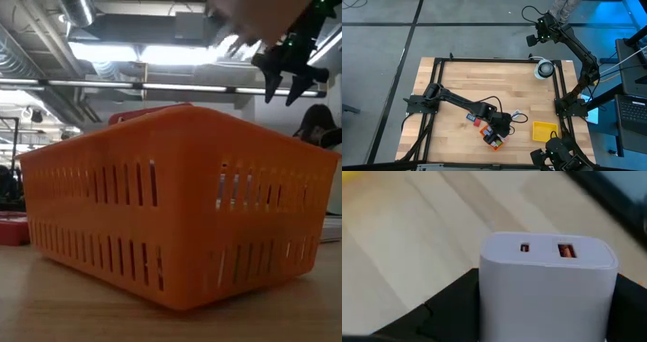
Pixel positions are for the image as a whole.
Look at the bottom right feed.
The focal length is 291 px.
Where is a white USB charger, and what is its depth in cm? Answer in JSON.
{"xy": [548, 301], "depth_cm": 8.1}
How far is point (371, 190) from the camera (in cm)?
27.1
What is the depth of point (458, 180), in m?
0.281
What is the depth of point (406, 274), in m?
0.245
